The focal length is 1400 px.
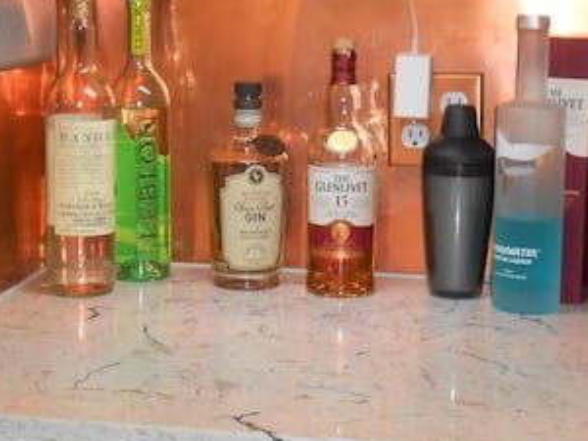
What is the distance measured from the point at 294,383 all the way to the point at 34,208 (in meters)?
0.57

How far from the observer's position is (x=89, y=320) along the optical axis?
5.37 ft

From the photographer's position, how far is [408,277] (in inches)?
73.1

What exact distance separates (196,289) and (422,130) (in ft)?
1.18

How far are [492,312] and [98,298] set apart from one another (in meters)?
0.48

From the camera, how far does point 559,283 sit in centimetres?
170

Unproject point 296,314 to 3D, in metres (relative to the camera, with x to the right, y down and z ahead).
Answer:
(0.00, 0.11, 1.67)

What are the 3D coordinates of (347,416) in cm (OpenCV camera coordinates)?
(5, 18, 132)

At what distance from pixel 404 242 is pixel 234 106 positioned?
292mm

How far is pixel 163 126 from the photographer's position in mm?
1790

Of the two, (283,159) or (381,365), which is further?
(283,159)

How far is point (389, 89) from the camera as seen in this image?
5.99 feet

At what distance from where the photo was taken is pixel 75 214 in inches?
66.0

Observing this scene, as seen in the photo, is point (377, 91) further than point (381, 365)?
Yes

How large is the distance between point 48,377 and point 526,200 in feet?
1.97

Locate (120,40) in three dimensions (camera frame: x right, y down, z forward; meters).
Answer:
(-0.23, -0.24, 1.87)

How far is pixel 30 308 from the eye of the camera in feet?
5.54

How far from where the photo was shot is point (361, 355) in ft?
4.96

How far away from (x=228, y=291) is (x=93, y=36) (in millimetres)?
361

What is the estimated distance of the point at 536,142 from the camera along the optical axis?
1.63 m

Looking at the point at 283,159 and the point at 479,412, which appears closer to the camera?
the point at 479,412
